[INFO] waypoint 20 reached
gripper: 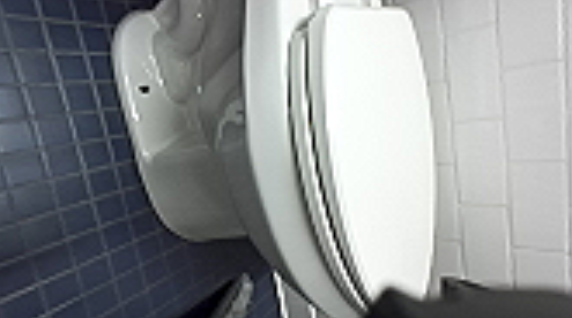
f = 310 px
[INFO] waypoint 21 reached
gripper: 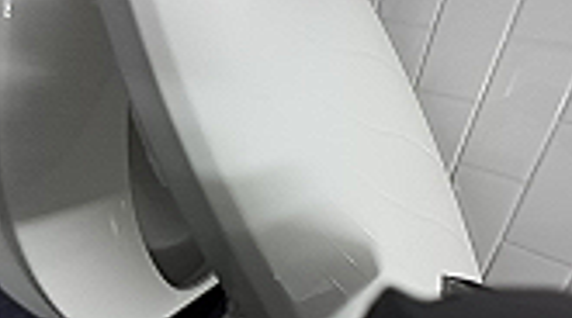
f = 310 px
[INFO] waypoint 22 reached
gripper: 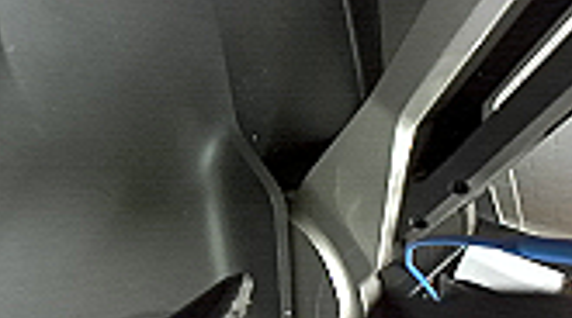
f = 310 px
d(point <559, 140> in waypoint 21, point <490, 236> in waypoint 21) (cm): 13.7
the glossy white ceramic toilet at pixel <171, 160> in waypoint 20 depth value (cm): 59.5
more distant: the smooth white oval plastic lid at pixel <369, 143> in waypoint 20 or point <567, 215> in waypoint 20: point <567, 215> in waypoint 20
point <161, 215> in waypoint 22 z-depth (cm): 20.8
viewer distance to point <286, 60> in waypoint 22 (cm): 30.2
